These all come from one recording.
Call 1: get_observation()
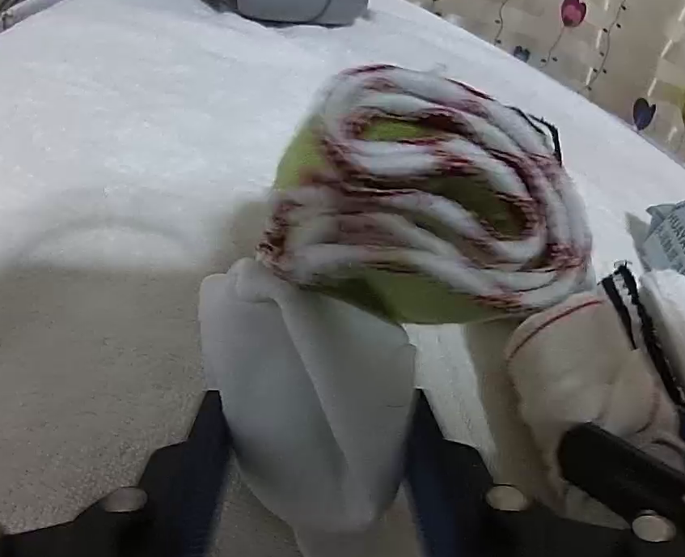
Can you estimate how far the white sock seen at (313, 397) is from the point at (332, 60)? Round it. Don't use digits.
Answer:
Twenty-seven centimetres
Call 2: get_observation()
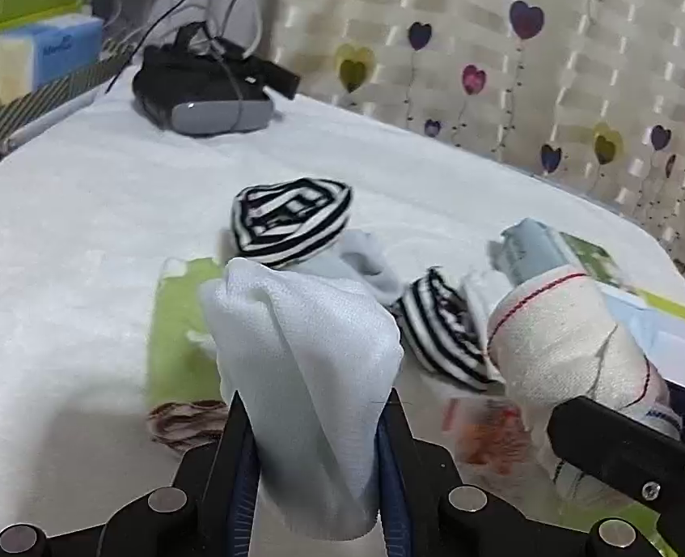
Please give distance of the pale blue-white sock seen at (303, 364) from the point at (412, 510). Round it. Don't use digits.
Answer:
Three centimetres
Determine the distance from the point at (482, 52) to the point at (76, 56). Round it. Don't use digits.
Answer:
Sixty centimetres
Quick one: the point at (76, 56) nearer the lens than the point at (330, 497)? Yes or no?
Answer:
No
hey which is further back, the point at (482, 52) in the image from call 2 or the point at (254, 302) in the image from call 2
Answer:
The point at (482, 52) in the image from call 2
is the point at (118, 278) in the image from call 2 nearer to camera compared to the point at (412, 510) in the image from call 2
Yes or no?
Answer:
No
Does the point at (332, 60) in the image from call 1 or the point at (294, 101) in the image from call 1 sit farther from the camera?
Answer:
The point at (332, 60) in the image from call 1
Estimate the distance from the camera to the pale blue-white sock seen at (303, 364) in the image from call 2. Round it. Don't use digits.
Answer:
Nine centimetres
